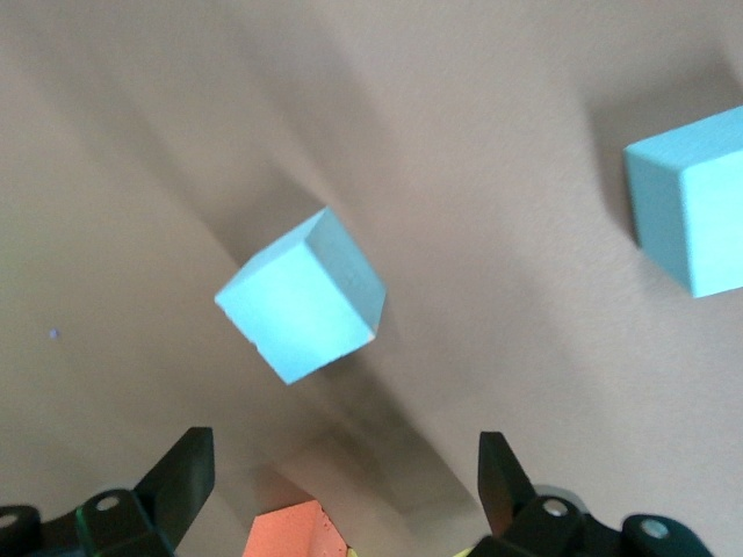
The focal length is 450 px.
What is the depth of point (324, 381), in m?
0.312
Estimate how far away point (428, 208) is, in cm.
25.3
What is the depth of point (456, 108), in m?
0.229
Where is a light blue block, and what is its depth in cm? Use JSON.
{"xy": [305, 301], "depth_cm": 21.9}
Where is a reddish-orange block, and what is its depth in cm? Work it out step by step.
Location: (300, 530)
Edges: (251, 528), (334, 528)
Apparent size = 334 - 251 = 83 px
Real size ≈ 6.9 cm
Distance = focal length × real size / apparent size = 450 × 6.9 / 83 = 37.4 cm
